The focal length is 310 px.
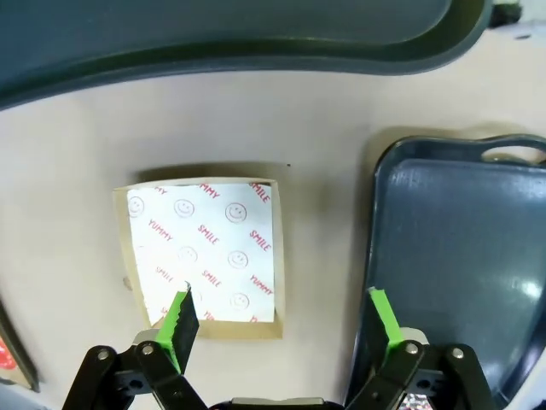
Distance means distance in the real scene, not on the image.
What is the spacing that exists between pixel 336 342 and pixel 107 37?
1.190ft

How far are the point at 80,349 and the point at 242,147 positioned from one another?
1.143ft

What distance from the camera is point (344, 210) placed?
0.249 m

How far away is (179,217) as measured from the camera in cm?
25.8

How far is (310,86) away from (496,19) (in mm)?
191

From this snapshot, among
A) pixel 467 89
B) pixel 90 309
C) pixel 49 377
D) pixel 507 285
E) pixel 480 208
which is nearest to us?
pixel 467 89

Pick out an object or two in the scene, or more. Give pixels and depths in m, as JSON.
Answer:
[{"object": "empty box", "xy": [205, 248], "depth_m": 0.267}, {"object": "black tray", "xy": [213, 34], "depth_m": 0.207}]

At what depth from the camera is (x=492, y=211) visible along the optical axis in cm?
23.7

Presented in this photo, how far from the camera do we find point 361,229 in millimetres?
254

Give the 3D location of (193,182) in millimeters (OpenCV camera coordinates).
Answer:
(-63, -24, 237)

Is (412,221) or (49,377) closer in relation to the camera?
(412,221)

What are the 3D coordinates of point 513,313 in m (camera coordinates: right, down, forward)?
(0.285, 0.120, 0.275)

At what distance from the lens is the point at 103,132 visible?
237mm

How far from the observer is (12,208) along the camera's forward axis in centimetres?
26.8

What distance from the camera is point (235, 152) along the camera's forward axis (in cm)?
23.8

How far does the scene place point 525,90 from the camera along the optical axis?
7.89 inches

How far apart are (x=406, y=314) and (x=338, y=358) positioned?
8.9 cm

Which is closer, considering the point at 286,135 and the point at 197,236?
the point at 286,135
